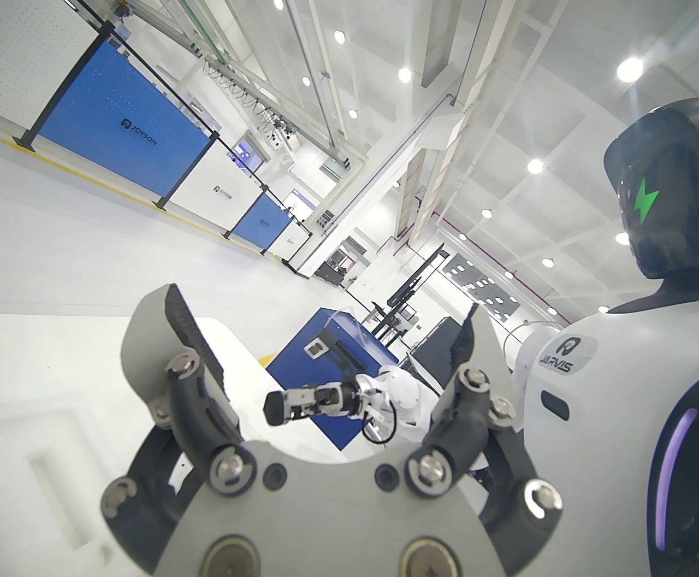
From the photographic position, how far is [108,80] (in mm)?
2130

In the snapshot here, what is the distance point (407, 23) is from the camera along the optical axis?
10.480 feet

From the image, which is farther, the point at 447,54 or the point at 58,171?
the point at 447,54

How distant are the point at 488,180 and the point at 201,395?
6.403 meters

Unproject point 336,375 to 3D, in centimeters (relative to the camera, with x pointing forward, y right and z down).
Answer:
(91.7, 0.8, 28.8)

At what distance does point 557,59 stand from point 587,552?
4997mm

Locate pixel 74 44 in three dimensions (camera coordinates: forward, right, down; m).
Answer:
(1.815, -2.132, -2.041)

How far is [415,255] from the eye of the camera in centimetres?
668.7

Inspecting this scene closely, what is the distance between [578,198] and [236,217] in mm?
5613

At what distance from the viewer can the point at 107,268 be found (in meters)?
1.671

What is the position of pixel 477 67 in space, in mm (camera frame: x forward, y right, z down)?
(3272, 1910, -3006)

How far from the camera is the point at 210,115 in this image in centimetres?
486.0

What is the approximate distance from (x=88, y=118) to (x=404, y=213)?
6.019m

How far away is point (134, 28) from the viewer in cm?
337.4

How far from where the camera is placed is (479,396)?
0.265 feet

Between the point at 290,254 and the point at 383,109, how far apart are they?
3431mm

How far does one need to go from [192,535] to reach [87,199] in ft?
10.183

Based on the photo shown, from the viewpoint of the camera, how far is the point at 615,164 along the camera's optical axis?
14.15 inches

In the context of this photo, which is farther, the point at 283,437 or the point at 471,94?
the point at 471,94

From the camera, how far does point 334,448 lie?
2.266 ft

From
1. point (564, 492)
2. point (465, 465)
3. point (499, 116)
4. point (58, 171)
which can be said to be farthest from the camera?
point (499, 116)

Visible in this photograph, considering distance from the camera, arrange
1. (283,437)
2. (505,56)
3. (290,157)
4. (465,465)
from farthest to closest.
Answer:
(290,157), (505,56), (283,437), (465,465)

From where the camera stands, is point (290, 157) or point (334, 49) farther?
point (290, 157)
